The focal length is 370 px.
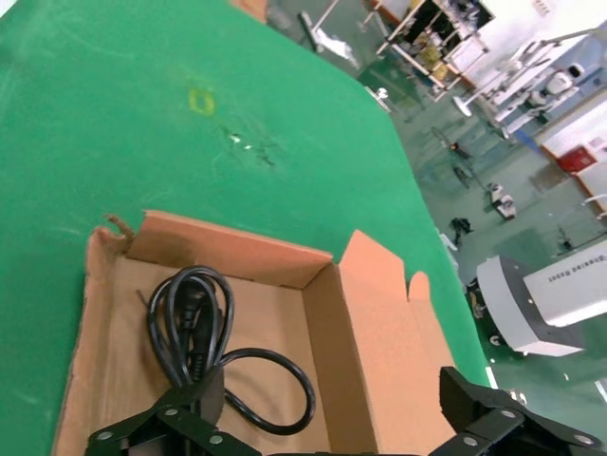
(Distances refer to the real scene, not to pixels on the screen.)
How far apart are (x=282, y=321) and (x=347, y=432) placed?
0.354ft

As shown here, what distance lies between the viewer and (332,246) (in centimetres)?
45.5

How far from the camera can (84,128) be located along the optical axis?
0.328 metres

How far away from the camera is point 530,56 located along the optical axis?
4.726m

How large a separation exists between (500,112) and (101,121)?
603.1 centimetres

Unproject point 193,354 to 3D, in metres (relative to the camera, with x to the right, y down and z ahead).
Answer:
(-0.075, 0.083, 0.248)

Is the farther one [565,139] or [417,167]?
[565,139]

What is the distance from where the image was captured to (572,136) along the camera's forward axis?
18.569ft

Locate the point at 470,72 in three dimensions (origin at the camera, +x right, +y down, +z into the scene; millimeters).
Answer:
(2251, -2144, 5018)

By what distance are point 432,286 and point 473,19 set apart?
4.430 metres

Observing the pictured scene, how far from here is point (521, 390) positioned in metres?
2.063

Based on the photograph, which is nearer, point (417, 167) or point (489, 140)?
point (417, 167)

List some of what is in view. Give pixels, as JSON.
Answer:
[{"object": "coiled cord", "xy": [193, 323]}]

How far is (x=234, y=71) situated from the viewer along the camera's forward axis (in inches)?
20.96

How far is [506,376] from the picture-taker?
2060mm

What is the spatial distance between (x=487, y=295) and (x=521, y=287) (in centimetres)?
21.3

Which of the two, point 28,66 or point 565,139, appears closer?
point 28,66

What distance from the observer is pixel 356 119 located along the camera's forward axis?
69.9 centimetres
